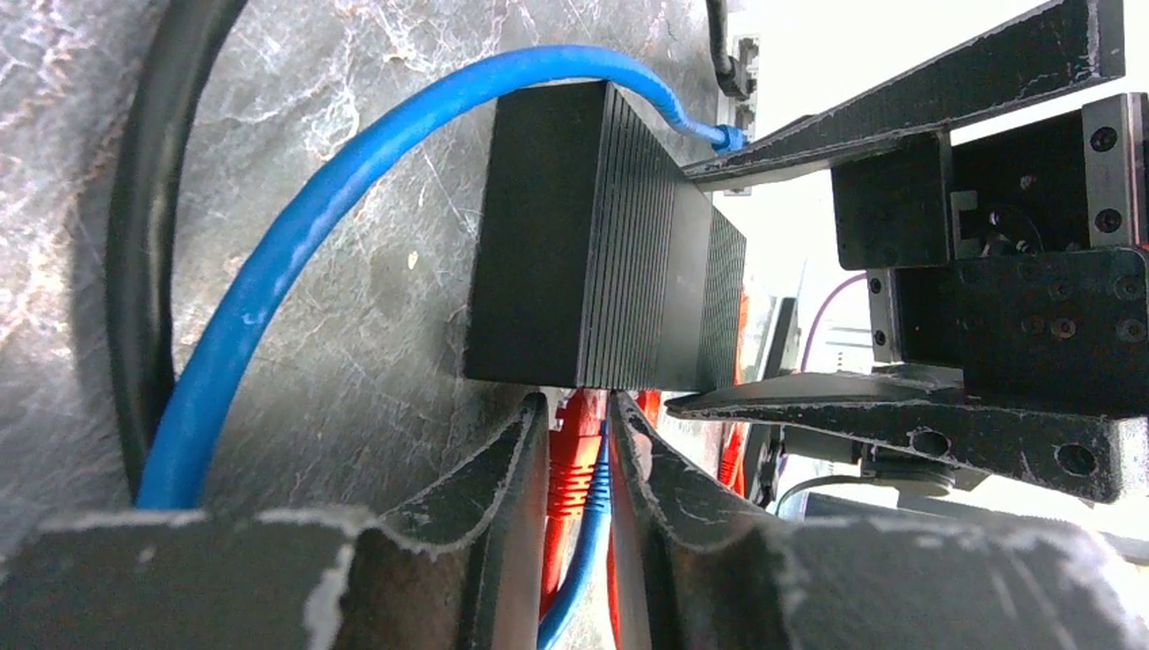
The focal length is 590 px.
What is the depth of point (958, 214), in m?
0.183
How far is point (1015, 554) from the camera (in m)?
0.033
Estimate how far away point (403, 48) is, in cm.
10.8
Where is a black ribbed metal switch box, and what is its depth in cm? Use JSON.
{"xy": [611, 251], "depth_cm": 13.3}
